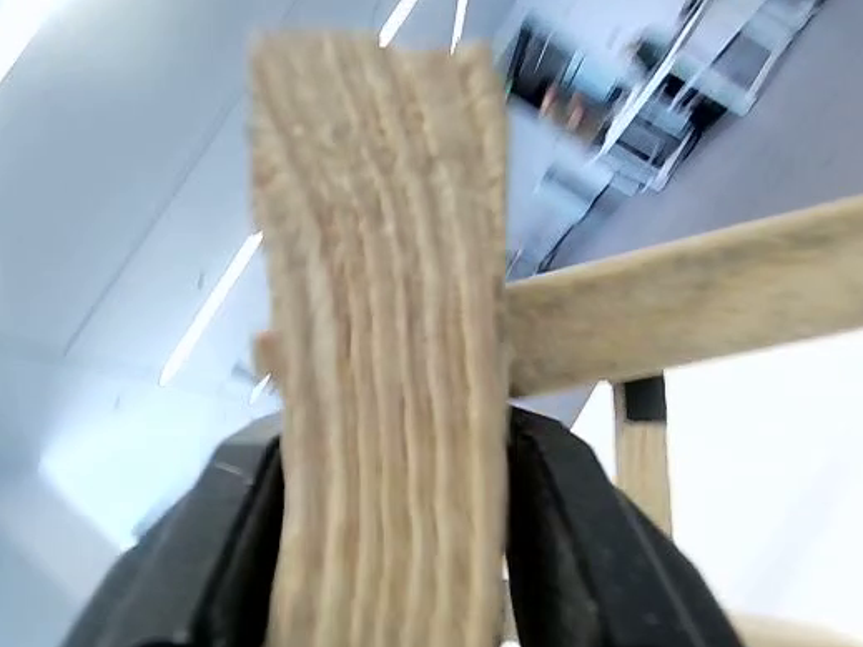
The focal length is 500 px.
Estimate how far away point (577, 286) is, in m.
0.089
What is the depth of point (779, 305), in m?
0.087
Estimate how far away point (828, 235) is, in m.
0.085
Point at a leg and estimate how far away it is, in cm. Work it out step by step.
Location: (712, 290)
Opposite edges: (716, 230), (743, 352)
Size in pixels = √((743 − 716)² + (352 − 230)²) = 125 px
Physical size ≈ 2.2 cm
Depth = focal length × physical size ÷ size in pixels = 500 × 2.2 ÷ 125 = 8.8 cm
